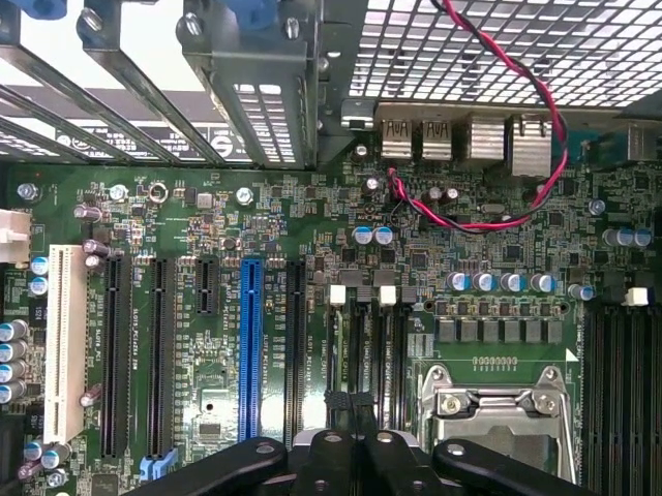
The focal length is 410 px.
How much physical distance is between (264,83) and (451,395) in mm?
160

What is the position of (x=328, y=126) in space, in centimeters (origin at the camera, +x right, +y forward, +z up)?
(-0.1, 18.0, 5.6)

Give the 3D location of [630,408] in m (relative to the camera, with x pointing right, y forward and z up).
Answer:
(0.146, 0.195, -0.076)

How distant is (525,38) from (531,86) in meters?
0.036

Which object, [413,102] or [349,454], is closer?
[349,454]

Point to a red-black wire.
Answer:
(475, 228)

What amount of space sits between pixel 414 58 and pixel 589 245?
13.7 centimetres

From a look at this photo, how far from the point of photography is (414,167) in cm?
19.4

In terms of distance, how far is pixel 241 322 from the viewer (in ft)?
0.600

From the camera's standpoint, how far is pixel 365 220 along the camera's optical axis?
0.194 m

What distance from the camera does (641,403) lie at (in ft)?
0.641

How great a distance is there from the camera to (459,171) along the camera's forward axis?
0.637ft

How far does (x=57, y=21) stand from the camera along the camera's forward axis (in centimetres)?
8.2

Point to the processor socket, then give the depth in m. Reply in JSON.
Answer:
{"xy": [495, 408], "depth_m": 0.189}

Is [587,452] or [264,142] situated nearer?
[264,142]

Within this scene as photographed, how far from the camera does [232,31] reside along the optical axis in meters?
0.083

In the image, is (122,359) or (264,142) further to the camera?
(122,359)

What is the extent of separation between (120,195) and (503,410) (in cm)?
20.5

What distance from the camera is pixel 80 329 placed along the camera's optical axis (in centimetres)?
18.3
